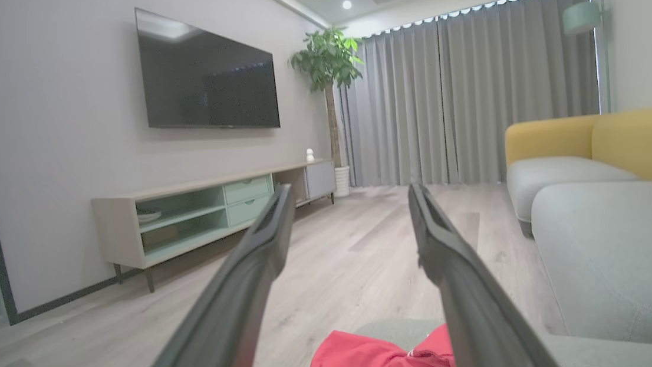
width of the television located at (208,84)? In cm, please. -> 72.6 centimetres
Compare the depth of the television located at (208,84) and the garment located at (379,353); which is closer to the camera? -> the garment
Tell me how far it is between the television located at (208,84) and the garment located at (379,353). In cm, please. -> 224.7 centimetres
